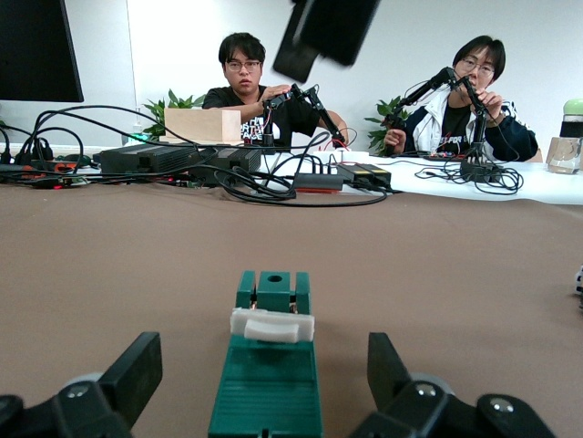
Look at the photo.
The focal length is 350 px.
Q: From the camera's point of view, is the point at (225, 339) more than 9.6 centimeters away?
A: Yes.
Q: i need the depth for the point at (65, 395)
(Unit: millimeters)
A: Approx. 103 millimeters.
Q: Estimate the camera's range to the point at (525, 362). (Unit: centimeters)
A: Approx. 21.6 centimeters.
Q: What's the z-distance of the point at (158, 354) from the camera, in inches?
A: Approx. 5.9 inches.
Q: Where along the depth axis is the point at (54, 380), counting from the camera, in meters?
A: Approx. 0.190 meters.
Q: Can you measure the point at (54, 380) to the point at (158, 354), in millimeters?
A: Approx. 87 millimeters.
